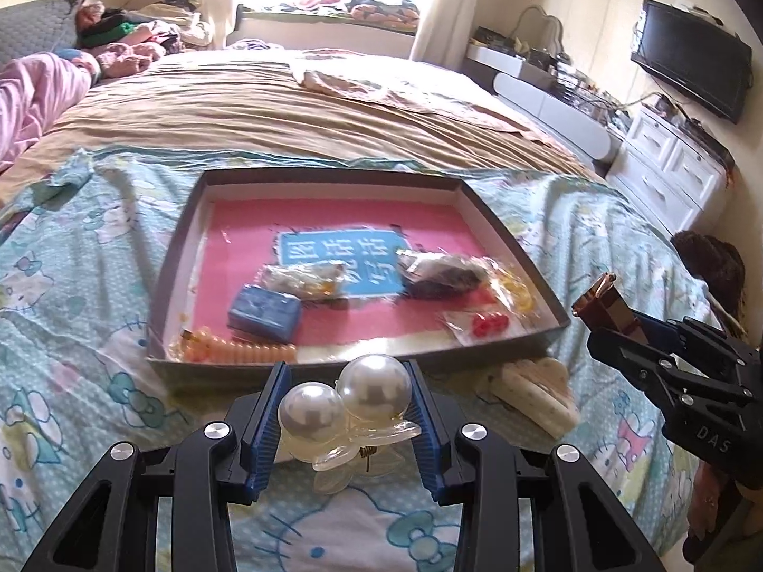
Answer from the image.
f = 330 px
1. camera to the blue case distance pls
199 mm
2. How long is the blue case please?
44 mm
3. Camera-to-blue printed sheet at (81, 251) range?
247 mm
